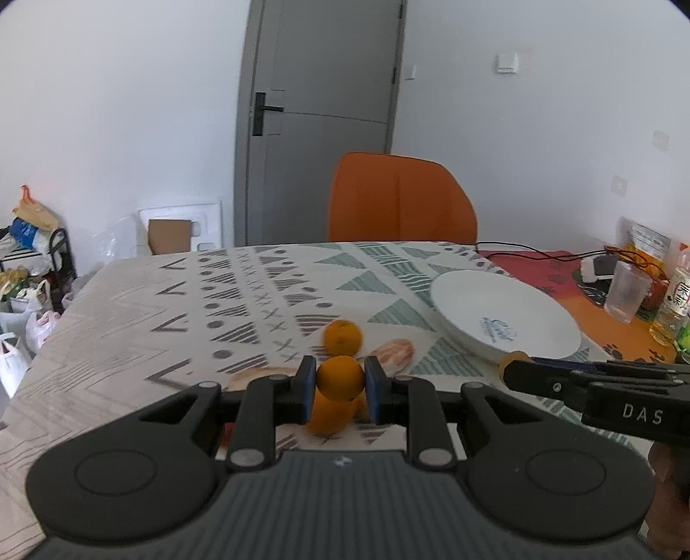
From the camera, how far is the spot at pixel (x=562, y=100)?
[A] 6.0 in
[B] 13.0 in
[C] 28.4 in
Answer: C
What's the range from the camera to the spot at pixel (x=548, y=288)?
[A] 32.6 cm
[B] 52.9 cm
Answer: B
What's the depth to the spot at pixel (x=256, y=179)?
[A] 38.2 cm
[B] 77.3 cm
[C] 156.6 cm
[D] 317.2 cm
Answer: C
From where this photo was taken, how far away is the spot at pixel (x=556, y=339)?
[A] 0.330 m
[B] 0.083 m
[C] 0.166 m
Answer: A
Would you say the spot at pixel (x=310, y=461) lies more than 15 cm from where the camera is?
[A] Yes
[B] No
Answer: B
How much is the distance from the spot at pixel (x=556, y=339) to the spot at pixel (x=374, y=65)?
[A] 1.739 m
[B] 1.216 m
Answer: A
